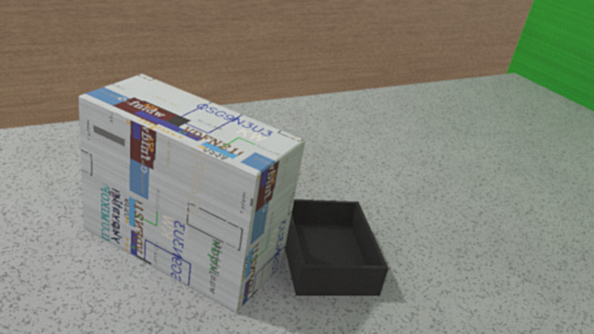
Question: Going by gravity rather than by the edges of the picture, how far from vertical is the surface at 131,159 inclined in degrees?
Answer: roughly 0°

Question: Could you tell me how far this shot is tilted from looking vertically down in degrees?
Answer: roughly 60°

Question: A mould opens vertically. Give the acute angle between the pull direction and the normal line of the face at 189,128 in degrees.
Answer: roughly 0°

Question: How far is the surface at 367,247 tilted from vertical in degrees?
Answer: roughly 0°

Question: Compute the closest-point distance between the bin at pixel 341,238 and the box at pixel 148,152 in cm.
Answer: roughly 0.5 cm

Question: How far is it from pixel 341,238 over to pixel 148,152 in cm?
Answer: roughly 14.3 cm

